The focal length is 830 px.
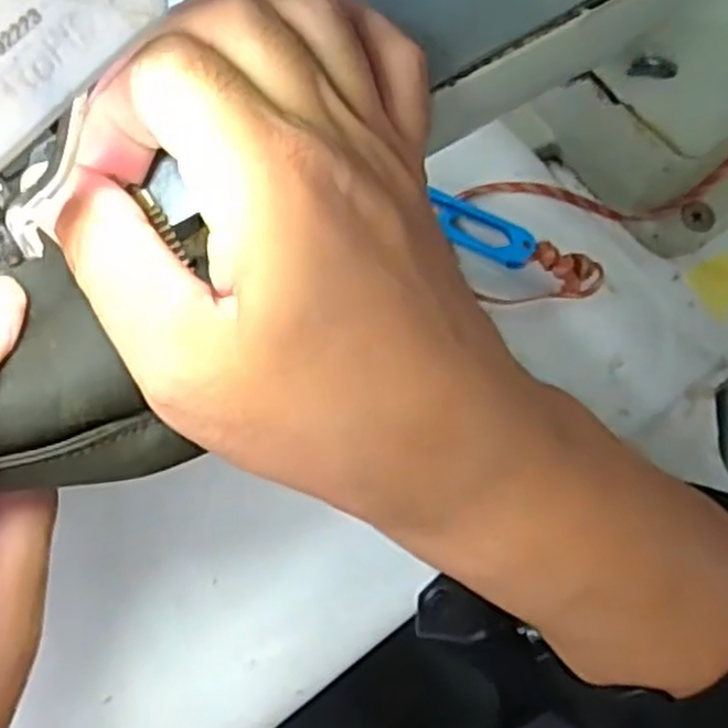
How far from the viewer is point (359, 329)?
0.167m

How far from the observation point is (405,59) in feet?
0.695

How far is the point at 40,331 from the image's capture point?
0.646 ft

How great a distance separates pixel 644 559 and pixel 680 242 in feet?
0.771

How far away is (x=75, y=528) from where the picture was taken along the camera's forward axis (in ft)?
1.021

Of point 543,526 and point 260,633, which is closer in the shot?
point 543,526

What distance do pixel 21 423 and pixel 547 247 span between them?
23.4 cm

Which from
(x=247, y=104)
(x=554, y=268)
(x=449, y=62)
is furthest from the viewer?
(x=554, y=268)

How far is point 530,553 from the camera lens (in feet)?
0.618

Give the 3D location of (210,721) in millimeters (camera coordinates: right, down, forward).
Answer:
(-55, 126, 305)

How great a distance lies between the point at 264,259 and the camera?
16.3 cm

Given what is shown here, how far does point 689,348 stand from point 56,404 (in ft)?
0.884

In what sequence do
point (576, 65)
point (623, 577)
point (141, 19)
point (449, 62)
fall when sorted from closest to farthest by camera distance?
point (141, 19)
point (623, 577)
point (449, 62)
point (576, 65)

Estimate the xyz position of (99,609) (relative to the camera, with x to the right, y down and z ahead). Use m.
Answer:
(-0.098, 0.090, 0.309)

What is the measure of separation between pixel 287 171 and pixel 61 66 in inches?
2.61

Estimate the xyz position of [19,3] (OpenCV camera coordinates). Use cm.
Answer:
(-4.2, -4.4, 9.6)

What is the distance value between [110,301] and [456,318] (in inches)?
3.03

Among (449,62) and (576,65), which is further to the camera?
(576,65)

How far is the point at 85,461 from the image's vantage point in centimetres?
19.5

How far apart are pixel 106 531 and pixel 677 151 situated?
268 mm

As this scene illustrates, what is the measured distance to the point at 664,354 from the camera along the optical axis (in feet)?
1.164

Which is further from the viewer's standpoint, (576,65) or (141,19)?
(576,65)

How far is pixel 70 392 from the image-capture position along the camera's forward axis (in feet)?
0.629
